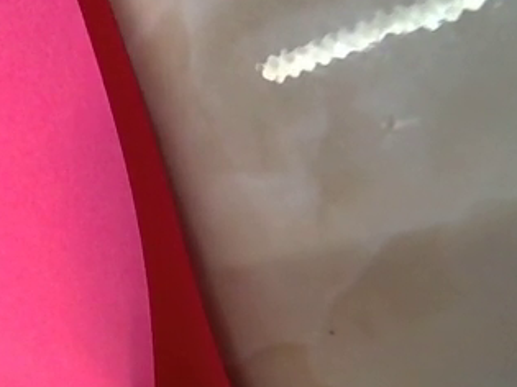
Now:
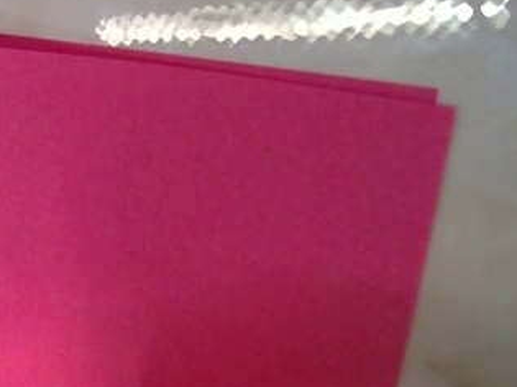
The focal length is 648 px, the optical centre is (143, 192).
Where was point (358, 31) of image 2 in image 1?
moved
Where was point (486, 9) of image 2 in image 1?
out of view
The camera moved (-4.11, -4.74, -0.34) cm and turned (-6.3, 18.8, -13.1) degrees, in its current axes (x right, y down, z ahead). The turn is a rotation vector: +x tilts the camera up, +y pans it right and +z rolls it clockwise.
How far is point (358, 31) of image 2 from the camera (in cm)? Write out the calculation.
Same point in image 1: it moved, so can't triangulate
Depth ≈ 6.0 cm
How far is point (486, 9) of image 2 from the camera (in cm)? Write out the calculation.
Same point in image 1: out of view, so can't triangulate
Depth ≈ 5.4 cm
